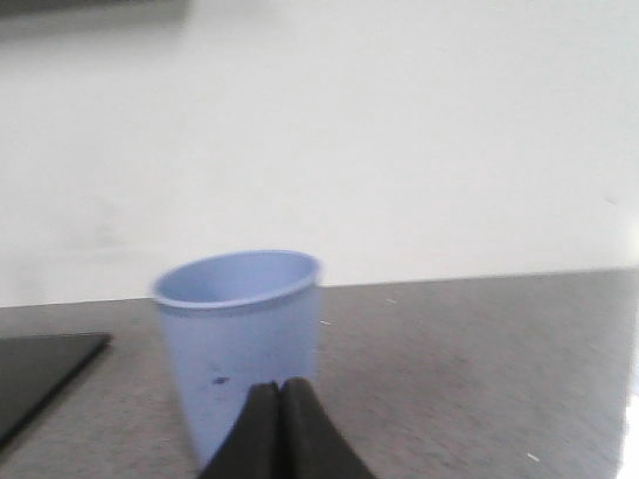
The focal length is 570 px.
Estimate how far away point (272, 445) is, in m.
0.085
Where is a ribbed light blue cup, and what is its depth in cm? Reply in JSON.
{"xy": [238, 312], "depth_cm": 24.2}
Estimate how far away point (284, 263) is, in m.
0.309
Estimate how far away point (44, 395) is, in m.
0.402
